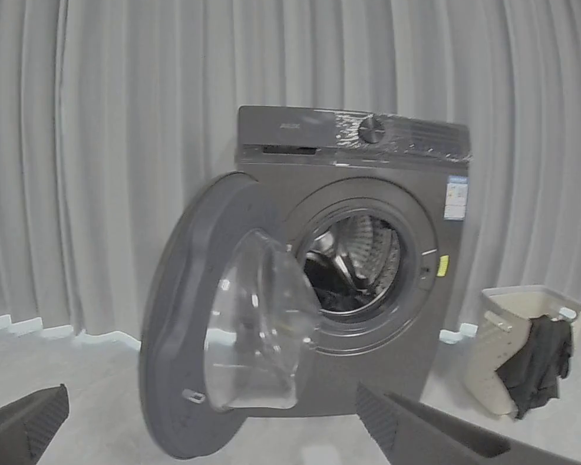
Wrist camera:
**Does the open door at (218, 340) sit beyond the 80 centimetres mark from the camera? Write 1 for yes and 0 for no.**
0

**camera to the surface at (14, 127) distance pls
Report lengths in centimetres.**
83.9 centimetres

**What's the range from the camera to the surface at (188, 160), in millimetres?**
1006 millimetres

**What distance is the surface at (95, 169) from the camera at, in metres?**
0.948 metres

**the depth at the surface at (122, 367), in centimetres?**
93.7 centimetres

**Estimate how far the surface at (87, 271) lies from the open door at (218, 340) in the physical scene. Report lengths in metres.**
0.944 metres

